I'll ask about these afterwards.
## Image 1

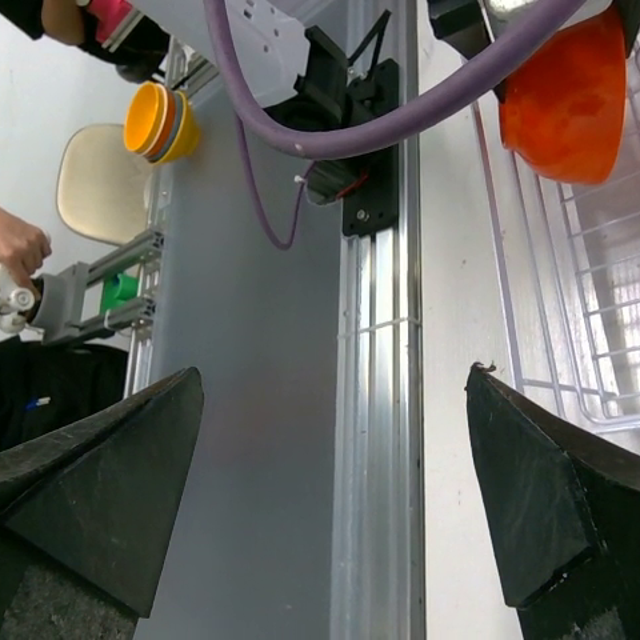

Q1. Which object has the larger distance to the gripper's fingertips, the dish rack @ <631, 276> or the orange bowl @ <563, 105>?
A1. the dish rack

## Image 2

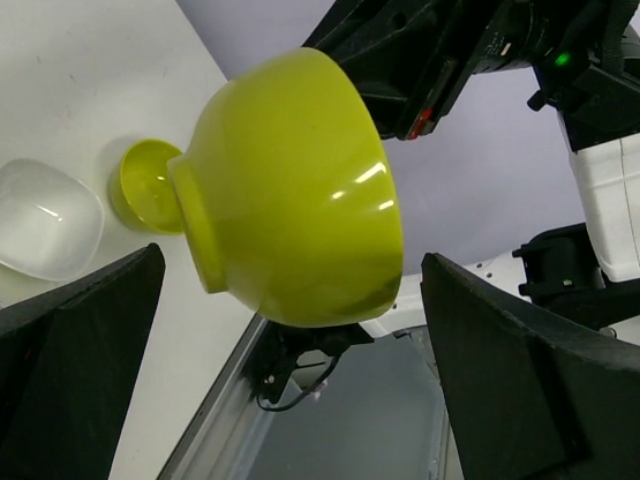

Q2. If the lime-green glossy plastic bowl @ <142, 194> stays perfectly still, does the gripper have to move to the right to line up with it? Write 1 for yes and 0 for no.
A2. 0

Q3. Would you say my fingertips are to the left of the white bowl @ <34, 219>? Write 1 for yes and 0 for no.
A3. 0

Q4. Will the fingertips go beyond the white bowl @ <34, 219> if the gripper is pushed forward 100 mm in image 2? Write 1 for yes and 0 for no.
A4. 0

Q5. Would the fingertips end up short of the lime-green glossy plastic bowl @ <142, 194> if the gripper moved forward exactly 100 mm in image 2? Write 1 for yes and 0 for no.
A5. 1

